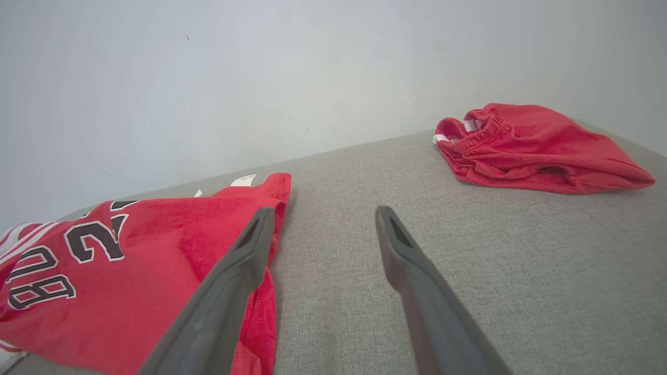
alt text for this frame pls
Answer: Wrist-camera view of two gripper fingers over a grey surface with red clothing on either side.
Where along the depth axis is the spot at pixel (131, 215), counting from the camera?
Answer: In this image, the depth of the spot at pixel (131, 215) is roughly 9.1 inches.
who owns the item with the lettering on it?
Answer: The photo doesn't show who owns it, so I can't tell.
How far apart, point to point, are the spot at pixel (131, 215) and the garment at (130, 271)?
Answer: The direct distance between the spot at pixel (131, 215) and the garment at (130, 271) works out to 2.1 inches.
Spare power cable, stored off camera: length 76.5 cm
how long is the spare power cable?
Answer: The spare power cable is 76.5 cm long.
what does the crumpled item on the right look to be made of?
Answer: Soft fabric
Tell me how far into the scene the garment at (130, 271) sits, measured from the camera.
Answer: The distance between the lens and the garment at (130, 271) is 8.3 inches.
